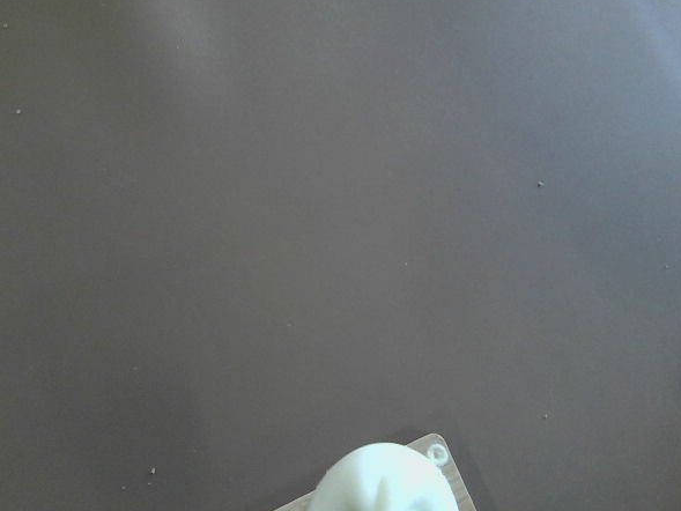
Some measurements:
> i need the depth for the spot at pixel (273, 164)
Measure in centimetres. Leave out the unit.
32.2
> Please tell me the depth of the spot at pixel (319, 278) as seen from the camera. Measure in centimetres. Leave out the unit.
30.6
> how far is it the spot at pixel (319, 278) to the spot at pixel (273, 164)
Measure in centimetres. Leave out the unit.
7.4
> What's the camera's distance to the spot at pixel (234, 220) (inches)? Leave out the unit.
12.2
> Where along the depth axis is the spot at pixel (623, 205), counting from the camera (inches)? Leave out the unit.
13.7
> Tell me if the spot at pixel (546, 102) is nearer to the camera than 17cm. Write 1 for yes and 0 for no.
0
